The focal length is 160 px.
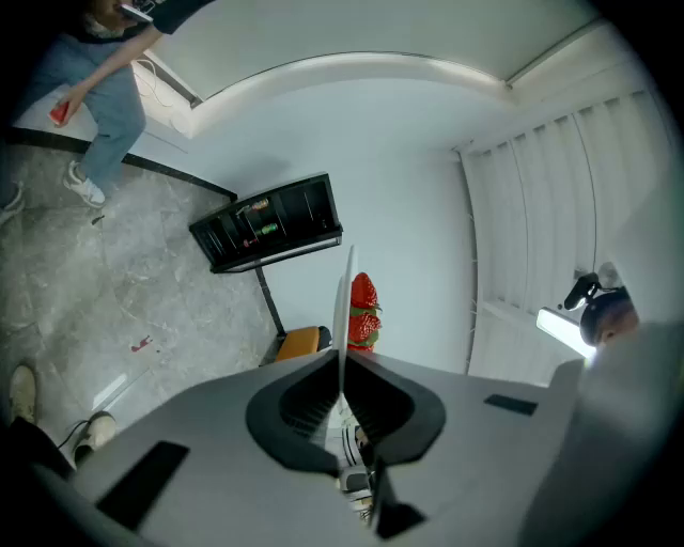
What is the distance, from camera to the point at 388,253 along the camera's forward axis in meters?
1.71

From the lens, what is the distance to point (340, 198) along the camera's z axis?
159.4 centimetres

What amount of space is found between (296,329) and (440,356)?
205.8cm

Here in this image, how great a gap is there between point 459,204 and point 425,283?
1.05 m

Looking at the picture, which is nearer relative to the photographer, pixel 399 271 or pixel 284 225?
pixel 284 225

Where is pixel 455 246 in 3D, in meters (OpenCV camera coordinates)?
(1.363, -0.323, 1.703)

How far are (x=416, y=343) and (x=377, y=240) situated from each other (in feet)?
4.68

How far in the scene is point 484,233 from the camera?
60.95 inches

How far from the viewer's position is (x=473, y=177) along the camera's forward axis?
1.42 m

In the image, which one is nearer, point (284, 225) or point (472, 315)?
point (284, 225)

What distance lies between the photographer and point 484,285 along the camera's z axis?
5.438 ft

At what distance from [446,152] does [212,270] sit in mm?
2698

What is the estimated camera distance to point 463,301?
1840 mm

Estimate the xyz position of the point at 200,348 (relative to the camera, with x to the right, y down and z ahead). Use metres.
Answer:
(-0.913, 0.488, 0.777)

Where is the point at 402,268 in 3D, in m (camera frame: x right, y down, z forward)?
(0.666, -0.048, 1.741)

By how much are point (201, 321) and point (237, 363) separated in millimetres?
472

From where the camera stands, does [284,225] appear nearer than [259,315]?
Yes

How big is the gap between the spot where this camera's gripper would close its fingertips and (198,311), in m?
1.24

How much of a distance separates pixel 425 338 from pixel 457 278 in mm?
880

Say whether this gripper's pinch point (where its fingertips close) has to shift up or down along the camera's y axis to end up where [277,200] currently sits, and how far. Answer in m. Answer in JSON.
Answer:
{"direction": "up", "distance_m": 0.583}

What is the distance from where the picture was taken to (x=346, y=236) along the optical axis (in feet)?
5.50

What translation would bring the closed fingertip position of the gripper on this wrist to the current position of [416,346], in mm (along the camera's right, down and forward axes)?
(968, 930, 1818)

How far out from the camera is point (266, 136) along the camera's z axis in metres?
0.79

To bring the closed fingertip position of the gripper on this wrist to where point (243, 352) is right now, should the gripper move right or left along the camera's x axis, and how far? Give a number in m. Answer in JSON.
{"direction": "left", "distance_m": 0.863}

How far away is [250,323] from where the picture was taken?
1.40 metres
